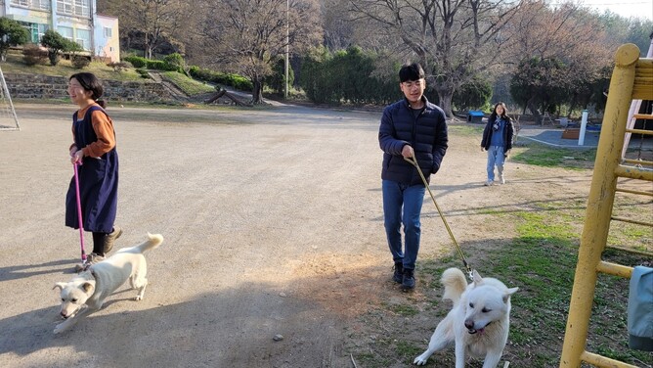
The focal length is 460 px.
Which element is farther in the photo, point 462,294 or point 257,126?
point 257,126

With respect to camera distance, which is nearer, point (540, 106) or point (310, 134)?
point (310, 134)

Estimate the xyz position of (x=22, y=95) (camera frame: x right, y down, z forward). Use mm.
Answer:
(-19049, -5552, 28922)

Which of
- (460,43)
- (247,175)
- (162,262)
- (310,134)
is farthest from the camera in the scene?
(460,43)

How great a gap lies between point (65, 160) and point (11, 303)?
283 inches

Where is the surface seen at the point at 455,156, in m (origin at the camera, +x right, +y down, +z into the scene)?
(4.00, -0.87, 14.33)

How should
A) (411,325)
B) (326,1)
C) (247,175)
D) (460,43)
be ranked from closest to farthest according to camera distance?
(411,325)
(247,175)
(460,43)
(326,1)

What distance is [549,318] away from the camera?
3.92 meters

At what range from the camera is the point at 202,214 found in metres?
6.62

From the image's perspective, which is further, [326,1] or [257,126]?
[326,1]

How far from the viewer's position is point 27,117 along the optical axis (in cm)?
1856

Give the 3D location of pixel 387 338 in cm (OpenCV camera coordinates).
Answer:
(47, 118, 354)

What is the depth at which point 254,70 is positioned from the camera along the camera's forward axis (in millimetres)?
32969

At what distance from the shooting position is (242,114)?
26703mm

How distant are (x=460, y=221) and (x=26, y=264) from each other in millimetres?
5593

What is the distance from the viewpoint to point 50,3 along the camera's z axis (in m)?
36.6

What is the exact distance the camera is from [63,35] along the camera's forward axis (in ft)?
120

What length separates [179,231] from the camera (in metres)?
5.84

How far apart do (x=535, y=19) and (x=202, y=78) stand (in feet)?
98.2

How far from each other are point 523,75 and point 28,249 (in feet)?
101

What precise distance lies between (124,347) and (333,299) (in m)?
1.75

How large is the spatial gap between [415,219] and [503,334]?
1543mm

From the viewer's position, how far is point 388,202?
173 inches
